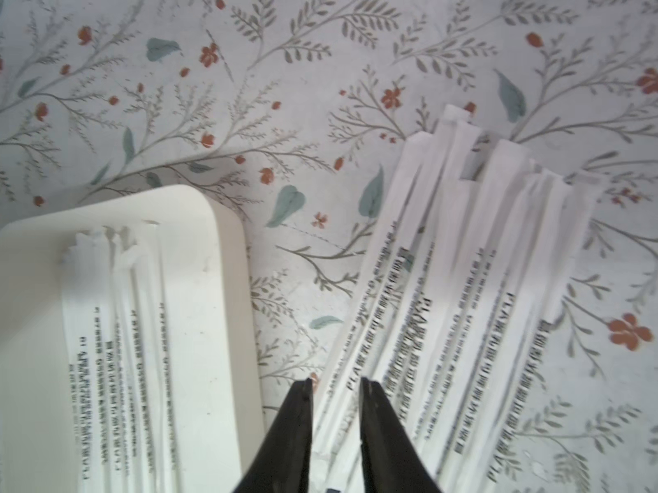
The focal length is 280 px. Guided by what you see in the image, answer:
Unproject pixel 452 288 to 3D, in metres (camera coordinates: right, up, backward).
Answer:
(0.075, -0.024, -0.167)

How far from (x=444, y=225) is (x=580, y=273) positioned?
7.6 cm

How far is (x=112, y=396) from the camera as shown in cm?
22.2

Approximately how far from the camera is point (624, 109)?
0.147 meters

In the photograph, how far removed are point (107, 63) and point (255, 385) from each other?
10.73 inches

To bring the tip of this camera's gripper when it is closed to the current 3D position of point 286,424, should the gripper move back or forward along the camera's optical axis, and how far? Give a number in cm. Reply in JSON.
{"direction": "back", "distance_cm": 2.2}

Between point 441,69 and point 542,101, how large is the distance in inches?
2.38

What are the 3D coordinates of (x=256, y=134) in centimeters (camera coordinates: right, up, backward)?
(-5.2, 7.5, -19.9)

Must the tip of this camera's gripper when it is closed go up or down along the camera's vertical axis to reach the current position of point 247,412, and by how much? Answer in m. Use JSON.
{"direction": "down", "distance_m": 0.047}

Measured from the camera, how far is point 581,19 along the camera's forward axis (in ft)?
0.499

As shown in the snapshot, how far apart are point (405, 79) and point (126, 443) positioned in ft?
1.055

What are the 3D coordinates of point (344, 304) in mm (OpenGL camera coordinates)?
(10, -36, -183)

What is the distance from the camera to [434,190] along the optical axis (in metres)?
0.167

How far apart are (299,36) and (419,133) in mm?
108

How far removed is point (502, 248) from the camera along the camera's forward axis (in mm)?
161

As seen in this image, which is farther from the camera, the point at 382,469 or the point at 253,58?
the point at 253,58

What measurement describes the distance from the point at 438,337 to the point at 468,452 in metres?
0.065

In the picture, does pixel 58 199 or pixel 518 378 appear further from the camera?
pixel 58 199

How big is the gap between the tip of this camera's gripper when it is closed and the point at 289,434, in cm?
2.8

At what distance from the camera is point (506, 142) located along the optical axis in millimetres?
160

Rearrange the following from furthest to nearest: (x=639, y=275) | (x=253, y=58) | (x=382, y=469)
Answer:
(x=253, y=58) > (x=639, y=275) > (x=382, y=469)

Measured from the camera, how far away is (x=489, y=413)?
6.36 inches

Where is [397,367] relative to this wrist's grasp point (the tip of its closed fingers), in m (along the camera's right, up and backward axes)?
(0.041, -0.022, -0.078)

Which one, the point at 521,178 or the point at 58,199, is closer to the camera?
the point at 521,178

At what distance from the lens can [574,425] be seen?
0.496 ft

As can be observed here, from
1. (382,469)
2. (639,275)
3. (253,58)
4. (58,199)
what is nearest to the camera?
(382,469)

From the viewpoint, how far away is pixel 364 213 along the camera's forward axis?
181 mm
